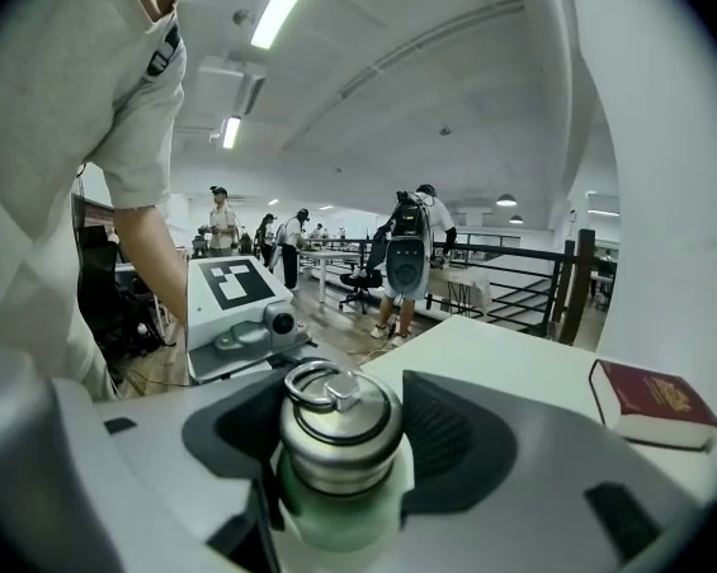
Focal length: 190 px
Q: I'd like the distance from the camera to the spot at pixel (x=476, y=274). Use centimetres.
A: 168.8 cm
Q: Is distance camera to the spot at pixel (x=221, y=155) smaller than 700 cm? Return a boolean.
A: True
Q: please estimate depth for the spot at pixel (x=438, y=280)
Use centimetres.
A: 192.8 cm
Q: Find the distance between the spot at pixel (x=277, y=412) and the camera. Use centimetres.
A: 7.3 cm
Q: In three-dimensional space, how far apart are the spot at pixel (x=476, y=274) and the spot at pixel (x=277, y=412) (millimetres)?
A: 1999 mm
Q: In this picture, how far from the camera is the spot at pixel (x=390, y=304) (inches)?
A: 81.8 in
